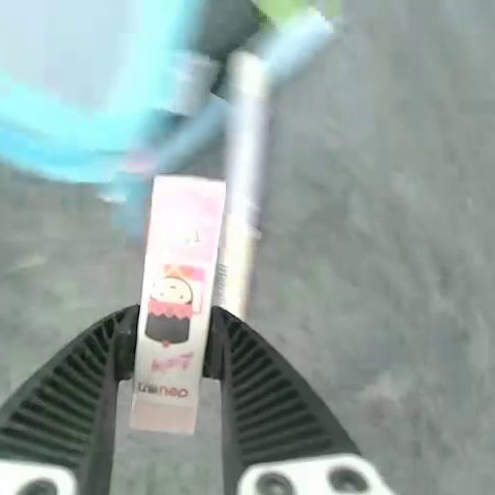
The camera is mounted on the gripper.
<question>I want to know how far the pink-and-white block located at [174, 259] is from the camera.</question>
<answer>116mm</answer>
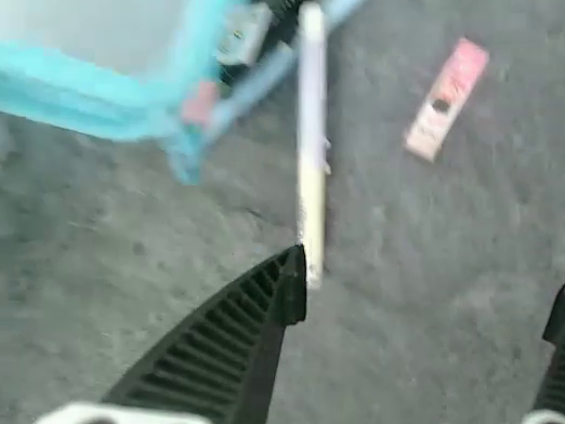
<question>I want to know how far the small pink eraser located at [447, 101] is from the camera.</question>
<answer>244mm</answer>
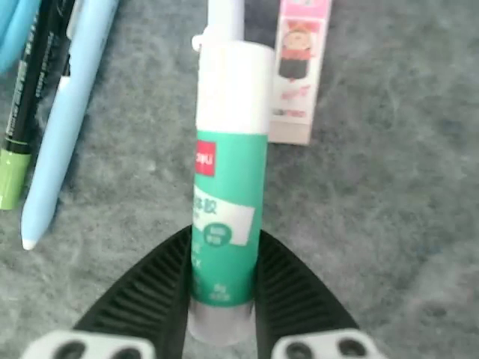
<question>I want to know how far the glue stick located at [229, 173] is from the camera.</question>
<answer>98mm</answer>
